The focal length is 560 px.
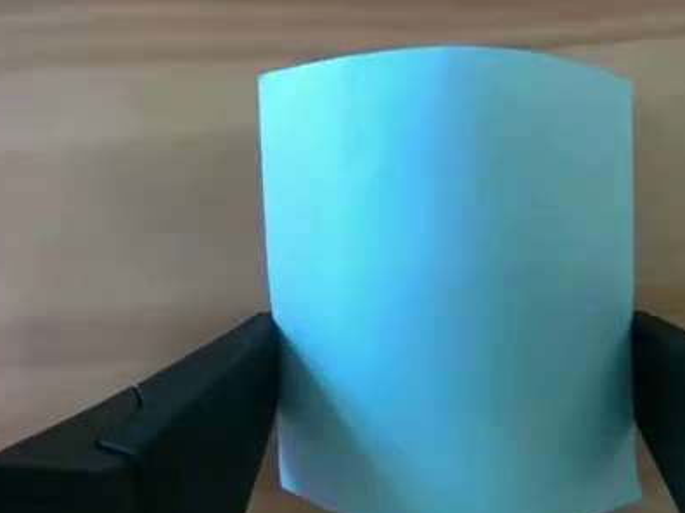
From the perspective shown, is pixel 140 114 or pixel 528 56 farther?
pixel 140 114

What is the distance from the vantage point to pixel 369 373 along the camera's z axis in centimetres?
8.4

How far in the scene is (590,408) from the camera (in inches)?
3.30

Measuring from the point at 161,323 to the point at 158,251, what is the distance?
15mm

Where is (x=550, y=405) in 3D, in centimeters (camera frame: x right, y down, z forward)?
(3.1, 2.2, 8.1)

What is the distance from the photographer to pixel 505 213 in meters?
0.079

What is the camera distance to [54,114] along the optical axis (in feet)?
0.388

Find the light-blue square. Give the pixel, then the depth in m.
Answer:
(448, 266), 0.080 m

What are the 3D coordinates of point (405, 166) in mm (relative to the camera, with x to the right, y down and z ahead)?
(9, -13, 80)

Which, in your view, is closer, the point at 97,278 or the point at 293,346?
the point at 293,346

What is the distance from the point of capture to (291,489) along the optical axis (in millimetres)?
97

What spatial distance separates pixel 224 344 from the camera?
92 millimetres

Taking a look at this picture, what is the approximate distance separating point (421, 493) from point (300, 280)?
0.122 ft

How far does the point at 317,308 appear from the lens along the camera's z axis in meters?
0.089

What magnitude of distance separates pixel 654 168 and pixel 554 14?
3.7cm

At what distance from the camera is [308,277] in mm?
90
